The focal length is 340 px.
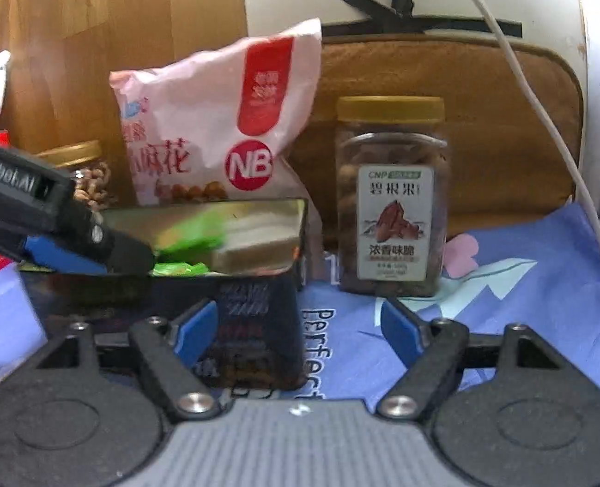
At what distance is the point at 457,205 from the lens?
316 millimetres

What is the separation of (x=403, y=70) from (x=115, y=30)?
335 mm

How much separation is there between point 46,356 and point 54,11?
50.6 cm

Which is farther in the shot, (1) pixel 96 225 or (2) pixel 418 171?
(2) pixel 418 171

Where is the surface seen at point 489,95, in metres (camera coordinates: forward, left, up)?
(0.269, -0.181, 0.138)

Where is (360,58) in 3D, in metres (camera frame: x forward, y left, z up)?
(0.279, -0.055, 0.168)

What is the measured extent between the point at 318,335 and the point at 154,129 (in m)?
0.22

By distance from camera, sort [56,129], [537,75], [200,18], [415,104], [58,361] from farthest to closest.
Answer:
1. [56,129]
2. [200,18]
3. [537,75]
4. [415,104]
5. [58,361]

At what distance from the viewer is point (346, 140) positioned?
0.778ft

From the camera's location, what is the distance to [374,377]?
17.9 cm

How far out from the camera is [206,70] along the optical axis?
0.838 ft

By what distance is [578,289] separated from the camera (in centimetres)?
19.7

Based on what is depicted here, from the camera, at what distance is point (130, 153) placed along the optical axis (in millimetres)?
287

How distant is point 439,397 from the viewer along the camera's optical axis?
0.06 m

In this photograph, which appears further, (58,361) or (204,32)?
(204,32)

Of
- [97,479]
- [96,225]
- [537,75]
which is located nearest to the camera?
[97,479]

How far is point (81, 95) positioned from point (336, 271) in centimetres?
38.3

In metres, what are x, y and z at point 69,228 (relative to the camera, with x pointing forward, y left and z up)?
(0.121, 0.097, 0.005)

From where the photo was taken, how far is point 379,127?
0.723 feet

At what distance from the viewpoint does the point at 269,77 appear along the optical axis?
253 mm

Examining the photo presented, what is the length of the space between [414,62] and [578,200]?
0.24m

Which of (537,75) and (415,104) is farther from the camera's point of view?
(537,75)

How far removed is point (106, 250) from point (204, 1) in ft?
0.98
